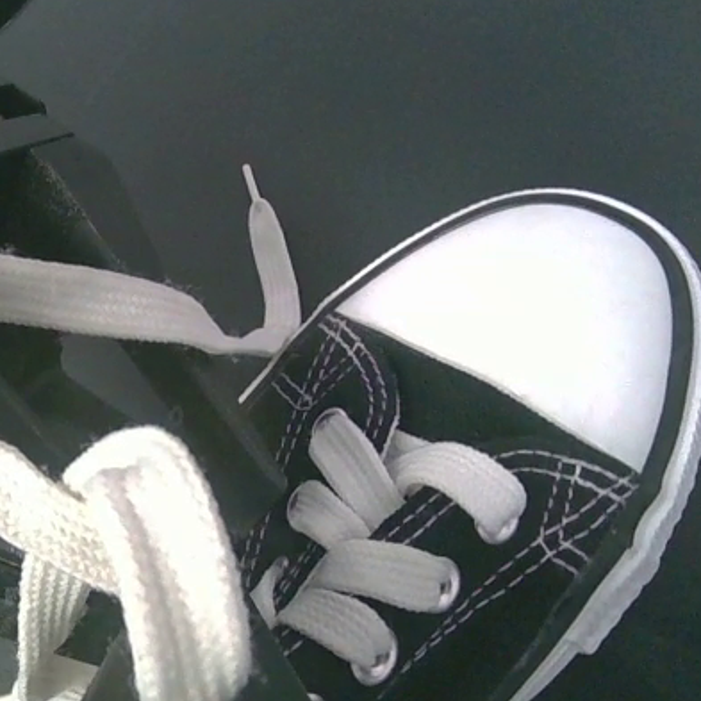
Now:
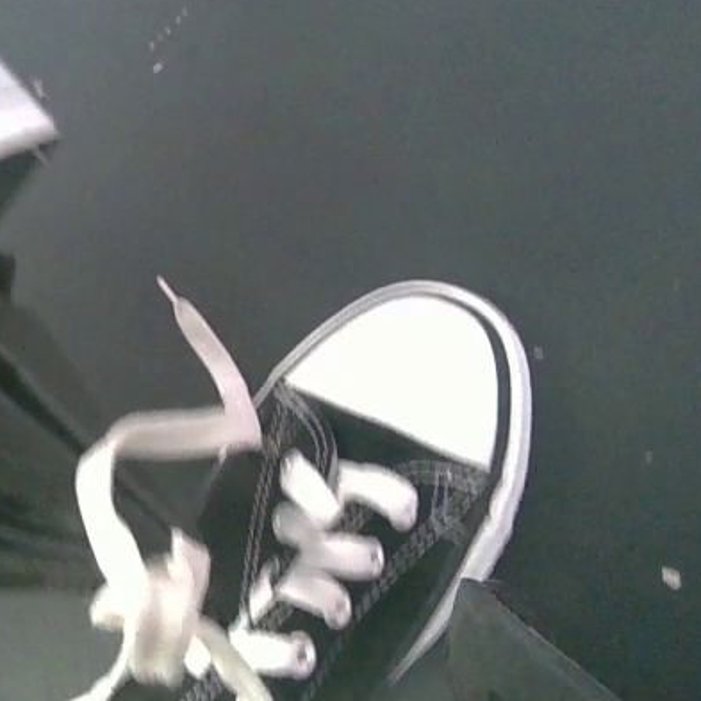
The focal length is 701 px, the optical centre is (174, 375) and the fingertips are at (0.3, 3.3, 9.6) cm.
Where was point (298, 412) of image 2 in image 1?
[353, 356]
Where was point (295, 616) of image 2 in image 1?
[306, 649]
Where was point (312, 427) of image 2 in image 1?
[369, 379]
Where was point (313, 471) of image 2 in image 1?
[361, 443]
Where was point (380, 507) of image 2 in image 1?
[464, 506]
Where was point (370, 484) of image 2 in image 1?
[449, 472]
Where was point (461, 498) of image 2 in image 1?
[592, 508]
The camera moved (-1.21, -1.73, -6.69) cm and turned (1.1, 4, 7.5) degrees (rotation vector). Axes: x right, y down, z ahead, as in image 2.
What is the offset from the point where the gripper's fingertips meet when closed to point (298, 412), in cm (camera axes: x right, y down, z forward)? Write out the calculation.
Match in image 1: (353, 356)
Lens distortion: small
With the camera's turn undone = (353, 356) rotated by (-1.1, -4, -7.5) degrees = (299, 350)
Parallax in y = 350 - 412 = -62 px
Pixels from centre = 350 - 375 = -25 px
Depth = (focal length * move down - pixels from centre * move ahead) / parallax = (701 * (-1.73) - (-25) * (-6.69)) / (-62) = (-1212.73 - 167.25) / (-62) = -1379.98 / (-62) = 22.3 cm
Right of the camera = (x - centre x) * depth / focal length = (298 - 174) * 22.3 / 701 = 3.9 cm
Down from the camera = (y - centre y) * depth / focal length = (412 - 375) * 22.3 / 701 = 1.2 cm
From the fingertips = (right, down, depth) - fingertips = (3.9, 1.2, 22.3) - (0.3, 3.3, 9.6) = (3.6, -2.1, 12.7) cm
Would the fingertips close on that exact spot? no
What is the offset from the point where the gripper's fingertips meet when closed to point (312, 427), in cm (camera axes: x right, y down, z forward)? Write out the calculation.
Match in image 1: (369, 379)
Lens distortion: small
With the camera's turn undone = (369, 379) rotated by (-1.1, -4, -7.5) degrees = (317, 370)
Parallax in y = 370 - 427 = -57 px
Pixels from centre = 370 - 375 = -5 px
Depth = (focal length * move down - pixels from centre * move ahead) / parallax = (701 * (-1.73) - (-5) * (-6.69)) / (-57) = (-1212.73 - 33.45) / (-57) = -1246.18 / (-57) = 21.9 cm
Right of the camera = (x - centre x) * depth / focal length = (312 - 174) * 21.9 / 701 = 4.3 cm
Down from the camera = (y - centre y) * depth / focal length = (427 - 375) * 21.9 / 701 = 1.6 cm
From the fingertips = (right, down, depth) - fingertips = (4.3, 1.6, 21.9) - (0.3, 3.3, 9.6) = (4.0, -1.7, 12.3) cm
Would the fingertips close on that exact spot? no
